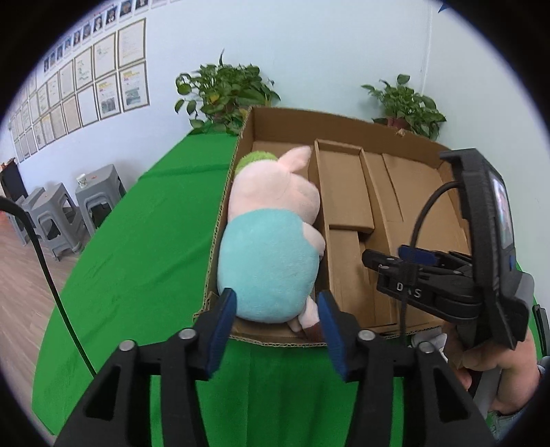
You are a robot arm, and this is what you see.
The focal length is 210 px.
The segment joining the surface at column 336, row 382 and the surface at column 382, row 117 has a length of one thousand two hundred ninety-eight millimetres.
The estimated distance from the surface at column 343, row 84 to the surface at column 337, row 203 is one thousand nineteen millimetres.
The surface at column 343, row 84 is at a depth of eight hundred sixty-eight millimetres.
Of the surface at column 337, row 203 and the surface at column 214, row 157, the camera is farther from the surface at column 214, row 157.
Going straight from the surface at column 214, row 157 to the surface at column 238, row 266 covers four hundred seventy-six millimetres.
